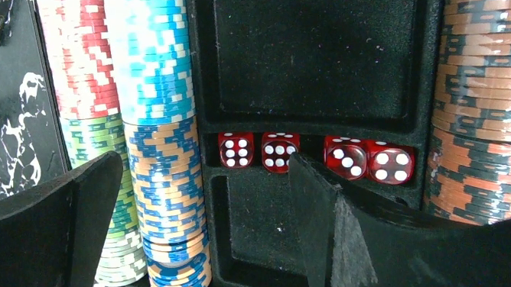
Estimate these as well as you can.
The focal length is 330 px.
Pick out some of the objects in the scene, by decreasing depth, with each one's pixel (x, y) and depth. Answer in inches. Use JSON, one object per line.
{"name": "red poker chip", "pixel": [65, 88], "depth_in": 6.8}
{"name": "red dice", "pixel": [237, 149], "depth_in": 6.6}
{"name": "blue poker chip", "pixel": [185, 75], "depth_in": 6.3}
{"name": "red dice", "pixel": [277, 148], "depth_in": 6.2}
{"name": "blue poker chip", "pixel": [166, 96], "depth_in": 6.2}
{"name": "blue poker chip", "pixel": [120, 69], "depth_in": 6.1}
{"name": "blue poker chip", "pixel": [132, 84], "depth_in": 6.1}
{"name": "blue poker chip", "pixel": [125, 50], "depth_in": 5.9}
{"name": "blue poker chip", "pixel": [147, 42], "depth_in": 5.8}
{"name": "blue poker chip", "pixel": [122, 27], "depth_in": 5.8}
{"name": "blue poker chip", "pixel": [141, 34], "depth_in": 5.8}
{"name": "red dice", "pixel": [346, 157], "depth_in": 5.7}
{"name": "blue poker chip", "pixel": [133, 9], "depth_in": 5.7}
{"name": "red dice", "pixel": [388, 163], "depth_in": 5.5}

